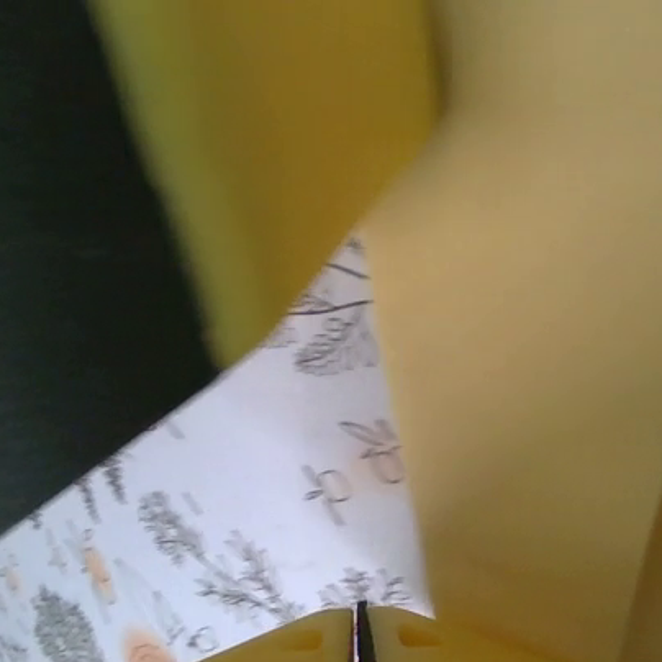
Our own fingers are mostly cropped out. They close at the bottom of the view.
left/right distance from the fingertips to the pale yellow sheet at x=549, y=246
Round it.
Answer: Right by 0.02 meters.
